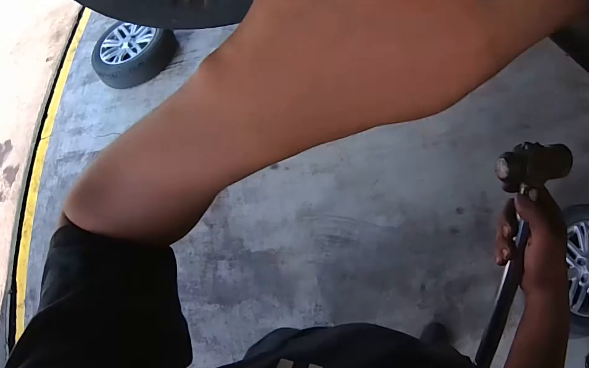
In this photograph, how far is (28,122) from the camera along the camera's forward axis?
210.1cm

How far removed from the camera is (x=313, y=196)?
5.444ft

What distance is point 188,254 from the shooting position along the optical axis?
1602 millimetres

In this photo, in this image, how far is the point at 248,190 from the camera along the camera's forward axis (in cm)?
167.4

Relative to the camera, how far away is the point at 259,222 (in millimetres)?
1647

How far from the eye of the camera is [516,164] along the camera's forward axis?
13.62 inches

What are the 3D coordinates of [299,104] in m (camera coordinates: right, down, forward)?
(0.002, -0.029, 0.136)

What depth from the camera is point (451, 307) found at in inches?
55.00

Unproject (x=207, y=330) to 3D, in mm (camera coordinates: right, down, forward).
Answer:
(-354, 606, 1445)

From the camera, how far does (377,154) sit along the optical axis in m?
1.613

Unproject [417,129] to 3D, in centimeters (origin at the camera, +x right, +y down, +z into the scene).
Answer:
(53.5, -22.8, 157.4)

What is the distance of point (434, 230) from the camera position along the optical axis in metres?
1.527
